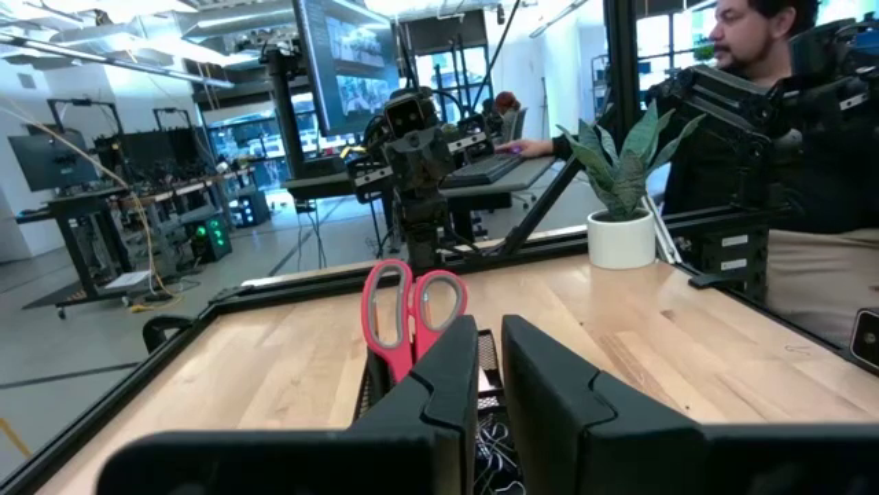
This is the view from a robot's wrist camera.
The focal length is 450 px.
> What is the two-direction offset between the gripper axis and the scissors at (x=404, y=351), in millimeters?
37 millimeters left, 110 millimeters down.
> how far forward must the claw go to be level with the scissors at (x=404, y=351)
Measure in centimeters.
16.2 centimeters.
